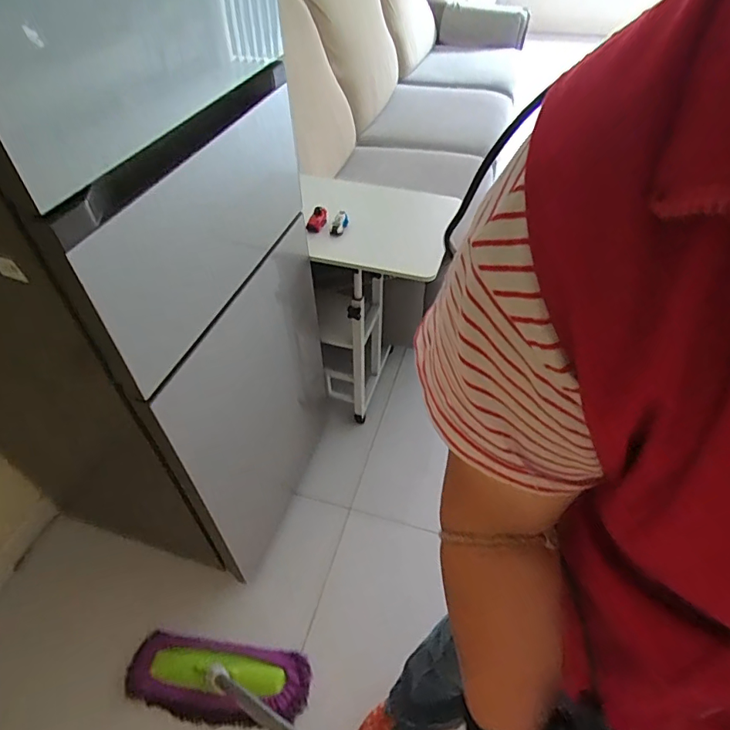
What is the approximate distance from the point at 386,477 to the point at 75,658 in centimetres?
93.5

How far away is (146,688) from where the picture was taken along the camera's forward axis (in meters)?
1.078

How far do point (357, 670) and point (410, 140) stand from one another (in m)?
2.050

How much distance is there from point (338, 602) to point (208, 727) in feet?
1.206

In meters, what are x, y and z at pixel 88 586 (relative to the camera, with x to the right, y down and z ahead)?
(-0.735, 0.587, 1.308)

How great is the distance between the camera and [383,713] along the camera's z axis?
1.009 metres

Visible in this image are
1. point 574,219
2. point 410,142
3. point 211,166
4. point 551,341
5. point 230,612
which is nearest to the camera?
point 574,219

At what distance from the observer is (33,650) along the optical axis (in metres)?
1.226

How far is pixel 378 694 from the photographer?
1.084 meters

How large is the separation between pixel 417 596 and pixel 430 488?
0.306 meters

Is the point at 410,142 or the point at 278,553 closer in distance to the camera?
the point at 278,553

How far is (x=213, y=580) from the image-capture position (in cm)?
144.2

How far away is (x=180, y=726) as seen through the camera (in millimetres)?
1039

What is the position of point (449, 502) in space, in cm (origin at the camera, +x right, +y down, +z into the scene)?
(6.2, 10.1, 36.2)

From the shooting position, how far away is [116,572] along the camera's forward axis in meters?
1.339

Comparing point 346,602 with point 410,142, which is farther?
point 410,142

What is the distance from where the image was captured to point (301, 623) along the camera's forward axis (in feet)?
3.884

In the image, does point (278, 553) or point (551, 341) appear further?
point (278, 553)

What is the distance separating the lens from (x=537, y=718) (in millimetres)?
350

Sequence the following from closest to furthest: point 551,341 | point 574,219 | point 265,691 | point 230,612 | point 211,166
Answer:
point 574,219 → point 551,341 → point 211,166 → point 265,691 → point 230,612

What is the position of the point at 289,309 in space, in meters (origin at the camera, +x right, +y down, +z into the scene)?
(-0.215, -0.160, 1.407)

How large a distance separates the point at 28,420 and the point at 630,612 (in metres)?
1.209

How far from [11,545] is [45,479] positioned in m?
0.176
